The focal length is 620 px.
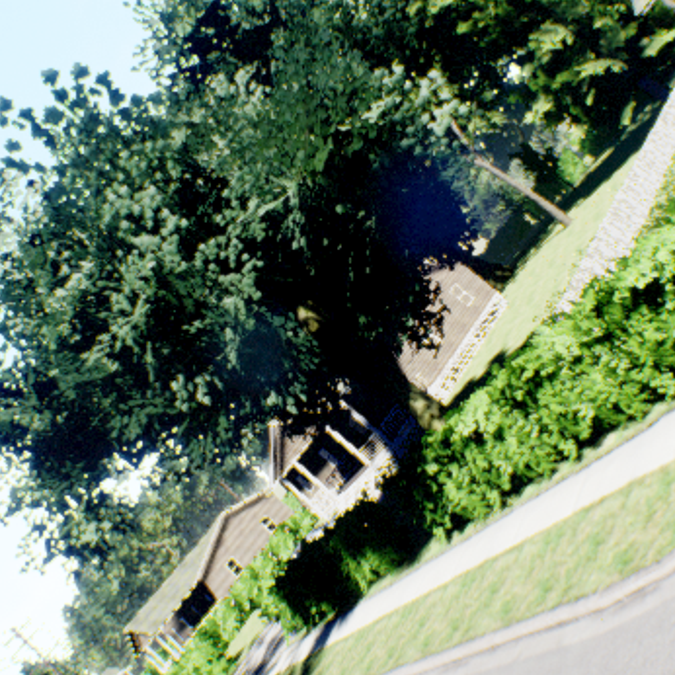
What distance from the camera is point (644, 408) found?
34.7 feet

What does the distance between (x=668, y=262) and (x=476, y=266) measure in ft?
158

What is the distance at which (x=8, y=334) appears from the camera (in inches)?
501

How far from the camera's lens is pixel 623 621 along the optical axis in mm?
7541

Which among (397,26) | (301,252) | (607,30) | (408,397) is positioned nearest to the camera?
(301,252)

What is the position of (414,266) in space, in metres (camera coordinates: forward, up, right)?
(15.61, 1.85, 1.92)

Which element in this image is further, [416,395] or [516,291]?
[516,291]

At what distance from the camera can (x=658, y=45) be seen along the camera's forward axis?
33657 mm

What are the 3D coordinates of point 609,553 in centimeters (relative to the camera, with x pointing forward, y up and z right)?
(858, -282, 361)

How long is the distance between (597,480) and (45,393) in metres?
12.8

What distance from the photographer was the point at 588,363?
10.7 m

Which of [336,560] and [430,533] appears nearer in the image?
[430,533]

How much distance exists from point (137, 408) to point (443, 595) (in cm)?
718

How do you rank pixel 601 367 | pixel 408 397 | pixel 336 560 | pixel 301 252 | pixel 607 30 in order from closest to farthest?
pixel 601 367, pixel 301 252, pixel 408 397, pixel 336 560, pixel 607 30

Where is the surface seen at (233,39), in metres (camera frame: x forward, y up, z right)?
(53.56, 26.63, -9.34)

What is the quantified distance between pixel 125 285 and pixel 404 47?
137 feet

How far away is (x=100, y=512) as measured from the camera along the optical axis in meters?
13.6

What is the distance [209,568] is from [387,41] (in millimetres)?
45230

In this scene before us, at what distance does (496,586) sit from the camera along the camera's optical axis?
11120 mm

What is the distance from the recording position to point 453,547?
1480 centimetres

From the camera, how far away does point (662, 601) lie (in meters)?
7.12

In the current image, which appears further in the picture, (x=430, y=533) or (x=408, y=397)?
(x=430, y=533)

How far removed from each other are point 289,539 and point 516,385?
40.8 m
